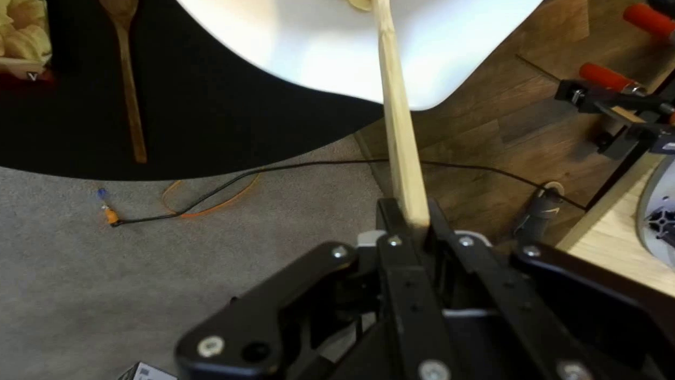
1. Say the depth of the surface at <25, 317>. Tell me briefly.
Close to 1676 mm.
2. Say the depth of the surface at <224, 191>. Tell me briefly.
Close to 1398 mm.
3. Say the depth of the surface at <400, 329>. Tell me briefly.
Close to 80 mm.
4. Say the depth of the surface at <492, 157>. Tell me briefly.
Close to 1416 mm.
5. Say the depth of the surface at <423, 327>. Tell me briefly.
Close to 81 mm.
